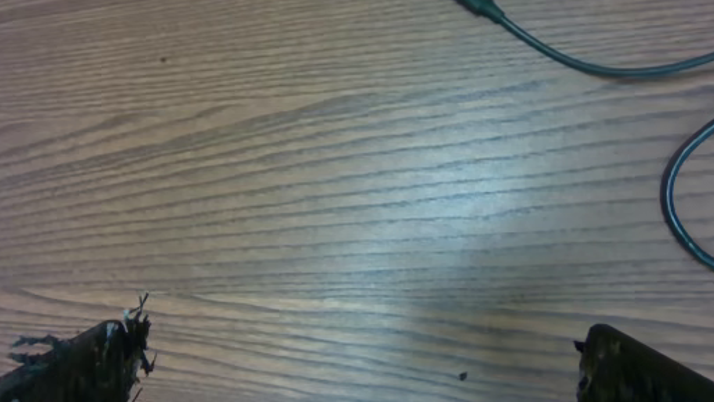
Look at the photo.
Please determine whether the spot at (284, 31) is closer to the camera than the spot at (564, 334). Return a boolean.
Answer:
false
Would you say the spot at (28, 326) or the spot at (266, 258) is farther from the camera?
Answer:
the spot at (28, 326)
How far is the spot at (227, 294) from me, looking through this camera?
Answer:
27.9 cm
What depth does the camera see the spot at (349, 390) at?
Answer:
25.5 cm
